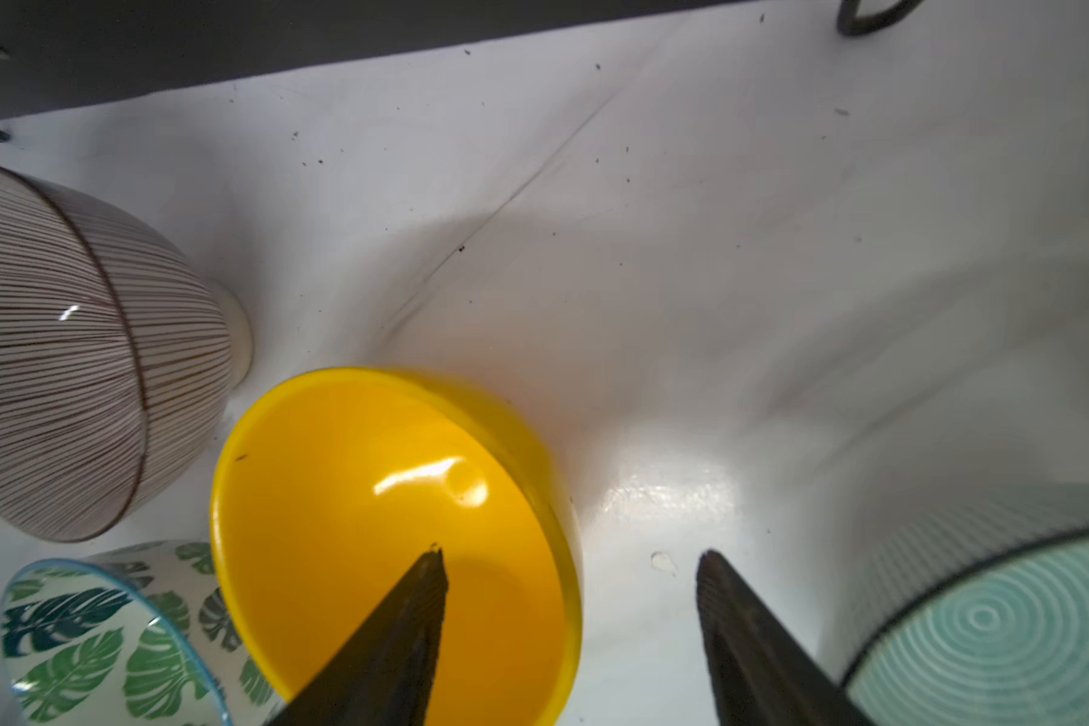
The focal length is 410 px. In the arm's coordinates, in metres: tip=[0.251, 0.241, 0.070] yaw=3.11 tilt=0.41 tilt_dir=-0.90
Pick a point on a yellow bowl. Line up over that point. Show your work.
Yellow bowl: pixel (369, 465)
Where the gripper would land: (561, 578)
Error right in the picture ~ -0.083 m
Error up in the picture ~ 0.000 m
Picture right, in the arm's axes = (cos(yaw), sin(yaw)) = (cos(3.11), sin(3.11)) = (-1.000, 0.032)
Picture up, in the arm's axes = (-sin(yaw), cos(yaw)) = (-0.032, -1.000)
Move = error right * picture right + error up * picture up = -0.083 * (-1.000, 0.032) + 0.000 * (-0.032, -1.000) = (0.083, -0.003) m
Goal = tip + move = (0.251, 0.241) + (0.083, -0.003) = (0.334, 0.238) m
Length of the move = sqrt(0.083**2 + (-0.003)**2) = 0.083 m
Lined up already (within 0.02 m)? 0.083 >= 0.02, so no
